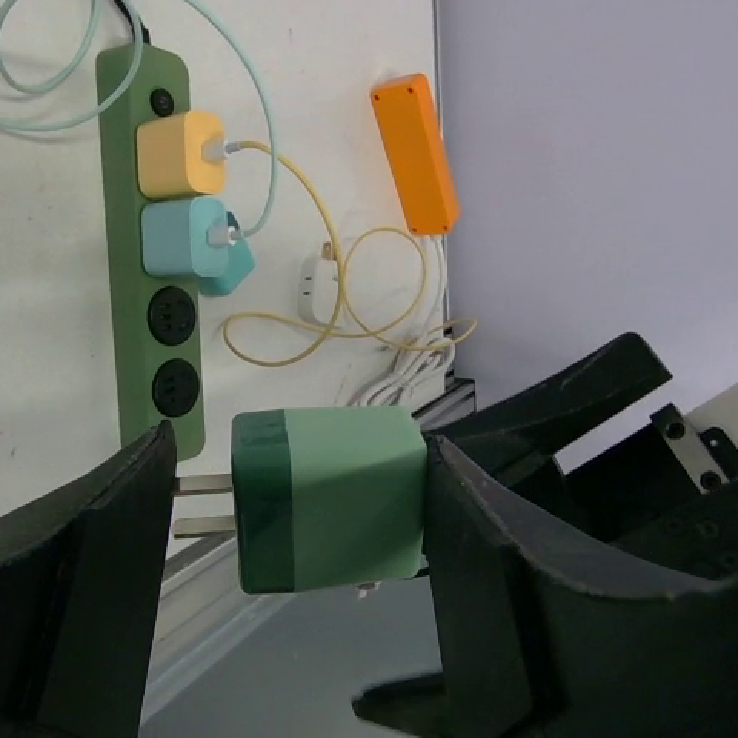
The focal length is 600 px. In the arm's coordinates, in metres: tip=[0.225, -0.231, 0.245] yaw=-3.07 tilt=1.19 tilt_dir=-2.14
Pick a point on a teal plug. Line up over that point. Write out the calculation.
Teal plug: pixel (328, 483)
Going straight down, the gripper lands at: (304, 444)
Offset right in the picture ≈ -0.010 m (as if seen from straight overhead; perspective puts the point's pixel right of the landing spot)
Offset up in the picture ≈ -0.006 m
Picture right, in the arm's axes = (cos(yaw), sin(yaw)) = (cos(-3.07), sin(-3.07)) = (-0.997, -0.072)
Picture up, in the arm's axes = (-sin(yaw), cos(yaw)) = (0.072, -0.997)
Move = offset right × picture right + offset up × picture up = -0.010 × (-0.997, -0.072) + (-0.006) × (0.072, -0.997) = (0.010, 0.007) m
New position = tip + move = (0.225, -0.231) + (0.010, 0.007) = (0.235, -0.224) m
Distance to move = √(0.010² + 0.007²) = 0.012 m
Already lined up (within 0.02 m)? 0.012 < 0.02, so yes
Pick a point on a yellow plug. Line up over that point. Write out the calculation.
Yellow plug: pixel (179, 168)
Going straight down, the gripper lands at: (304, 444)
Offset right in the picture ≈ 0.102 m (as if seen from straight overhead; perspective puts the point's pixel left of the landing spot)
Offset up in the picture ≈ 0.117 m
Picture right, in the arm's axes = (cos(yaw), sin(yaw)) = (cos(-3.07), sin(-3.07)) = (-0.997, -0.072)
Picture up, in the arm's axes = (-sin(yaw), cos(yaw)) = (0.072, -0.997)
Move = offset right × picture right + offset up × picture up = 0.102 × (-0.997, -0.072) + 0.117 × (0.072, -0.997) = (-0.093, -0.124) m
New position = tip + move = (0.225, -0.231) + (-0.093, -0.124) = (0.132, -0.355) m
Distance to move = √((-0.093)² + (-0.124)²) = 0.155 m
Already lined up (within 0.02 m)? 0.155 ≥ 0.02, so no
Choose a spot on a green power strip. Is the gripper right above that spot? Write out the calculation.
Green power strip: pixel (154, 311)
Going straight down, the gripper lands at: (304, 444)
Offset right in the picture ≈ 0.117 m (as if seen from straight overhead; perspective puts the point's pixel left of the landing spot)
Offset up in the picture ≈ 0.043 m
Picture right, in the arm's axes = (cos(yaw), sin(yaw)) = (cos(-3.07), sin(-3.07)) = (-0.997, -0.072)
Picture up, in the arm's axes = (-sin(yaw), cos(yaw)) = (0.072, -0.997)
Move = offset right × picture right + offset up × picture up = 0.117 × (-0.997, -0.072) + 0.043 × (0.072, -0.997) = (-0.114, -0.051) m
New position = tip + move = (0.225, -0.231) + (-0.114, -0.051) = (0.111, -0.282) m
Distance to move = √((-0.114)² + (-0.051)²) = 0.125 m
Lined up (within 0.02 m)? 0.125 ≥ 0.02, so no
